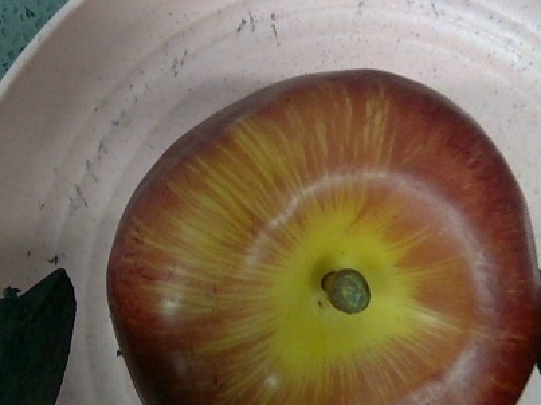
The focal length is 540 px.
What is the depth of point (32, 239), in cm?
13.3
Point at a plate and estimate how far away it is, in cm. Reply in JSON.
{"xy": [218, 38], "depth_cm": 14.9}
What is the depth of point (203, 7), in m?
0.145
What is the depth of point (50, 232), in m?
0.136
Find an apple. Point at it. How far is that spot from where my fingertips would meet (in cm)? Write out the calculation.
Where the fingertips would meet: pixel (296, 288), depth ≈ 10.2 cm
Apple: pixel (330, 291), depth ≈ 7.9 cm
Ahead = object depth - fingertip depth = 7.9 - 10.2 = -2.3 cm
Right of the fingertips ≈ 0.3 cm
Down from the fingertips ≈ -0.4 cm
Distance = sqrt(ahead^2 + right^2 + down^2) = sqrt((-2.3)^2 + 0.3^2 + (-0.4)^2) = 2.4 cm
